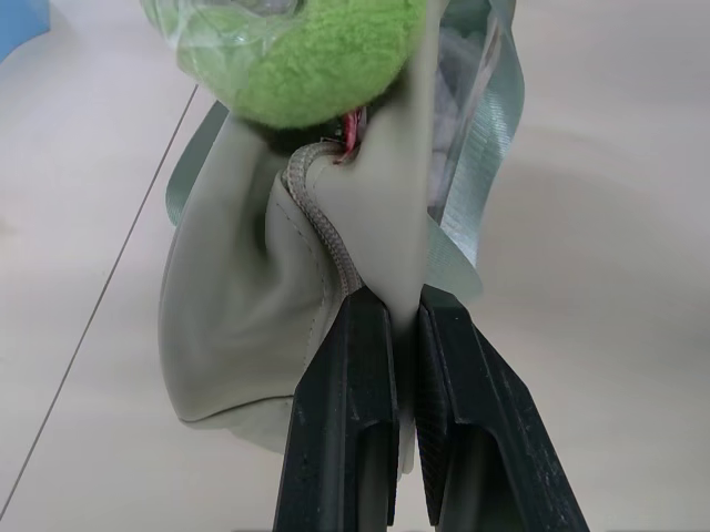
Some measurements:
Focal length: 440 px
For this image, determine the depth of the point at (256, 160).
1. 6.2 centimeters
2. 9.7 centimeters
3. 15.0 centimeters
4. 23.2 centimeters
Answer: 2
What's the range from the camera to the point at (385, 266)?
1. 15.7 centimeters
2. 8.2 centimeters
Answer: 2
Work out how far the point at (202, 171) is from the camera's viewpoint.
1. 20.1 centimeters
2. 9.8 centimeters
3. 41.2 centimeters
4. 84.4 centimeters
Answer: 2
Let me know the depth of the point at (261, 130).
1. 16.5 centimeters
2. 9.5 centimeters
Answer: 2
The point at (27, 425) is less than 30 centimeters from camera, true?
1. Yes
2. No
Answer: 1
